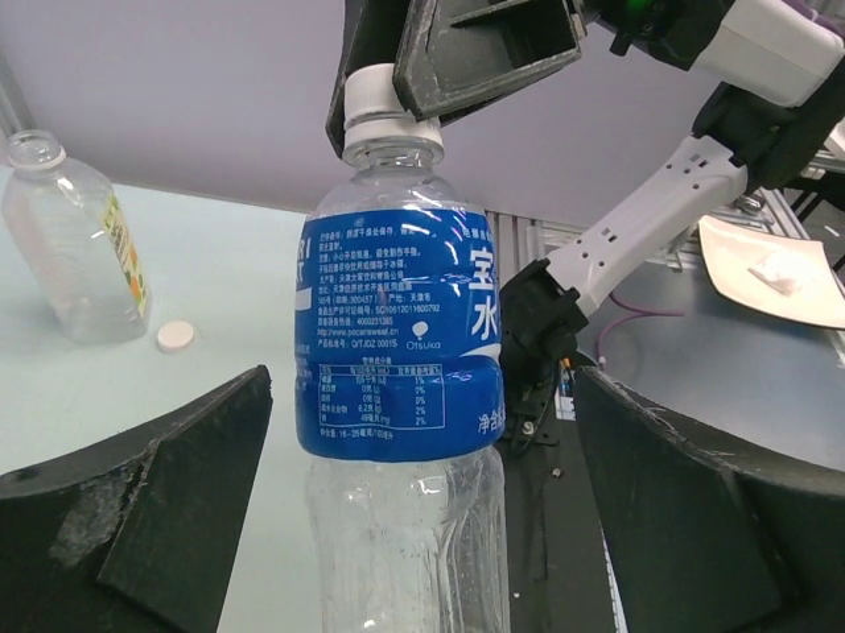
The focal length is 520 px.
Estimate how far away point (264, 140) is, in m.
0.77
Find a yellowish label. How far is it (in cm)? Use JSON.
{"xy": [115, 227], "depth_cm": 50.6}
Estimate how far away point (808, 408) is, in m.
0.65
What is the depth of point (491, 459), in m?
0.16
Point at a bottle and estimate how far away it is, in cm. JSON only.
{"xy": [62, 216], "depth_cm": 45.8}
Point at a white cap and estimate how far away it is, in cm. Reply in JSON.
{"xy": [371, 98], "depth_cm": 15.5}
